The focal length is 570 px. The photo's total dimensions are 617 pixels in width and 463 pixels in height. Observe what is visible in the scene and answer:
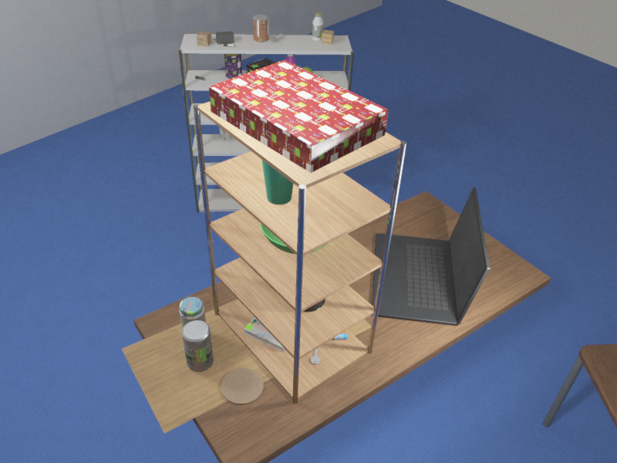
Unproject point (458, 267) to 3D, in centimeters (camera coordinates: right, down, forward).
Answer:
(42.8, 10.2, 163.0)

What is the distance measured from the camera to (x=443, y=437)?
87.02 inches

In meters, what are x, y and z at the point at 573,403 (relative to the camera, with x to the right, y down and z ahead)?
(1.091, 0.707, 2.351)

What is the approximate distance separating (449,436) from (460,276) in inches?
36.41

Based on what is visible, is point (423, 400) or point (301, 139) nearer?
point (301, 139)

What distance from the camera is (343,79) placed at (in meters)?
2.881

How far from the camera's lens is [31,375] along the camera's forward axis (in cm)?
236.4

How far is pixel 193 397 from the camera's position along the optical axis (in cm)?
134.2

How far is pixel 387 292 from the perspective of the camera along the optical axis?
63.46 inches

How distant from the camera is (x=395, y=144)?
1.062m

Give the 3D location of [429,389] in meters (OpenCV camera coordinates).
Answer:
(0.506, 0.657, 2.379)

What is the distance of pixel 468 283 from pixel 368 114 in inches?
26.38

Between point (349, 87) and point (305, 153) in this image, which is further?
point (349, 87)

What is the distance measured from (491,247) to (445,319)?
380 mm

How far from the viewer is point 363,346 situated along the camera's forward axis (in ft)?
4.810

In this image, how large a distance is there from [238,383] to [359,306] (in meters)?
0.344

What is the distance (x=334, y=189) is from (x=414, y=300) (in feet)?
1.749

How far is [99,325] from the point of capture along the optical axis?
101.62 inches

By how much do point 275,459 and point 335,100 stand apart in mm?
1523

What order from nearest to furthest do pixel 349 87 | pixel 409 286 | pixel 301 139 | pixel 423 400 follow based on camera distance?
pixel 301 139
pixel 409 286
pixel 423 400
pixel 349 87

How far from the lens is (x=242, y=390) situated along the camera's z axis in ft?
4.457

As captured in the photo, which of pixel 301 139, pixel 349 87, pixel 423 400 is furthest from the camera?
pixel 349 87
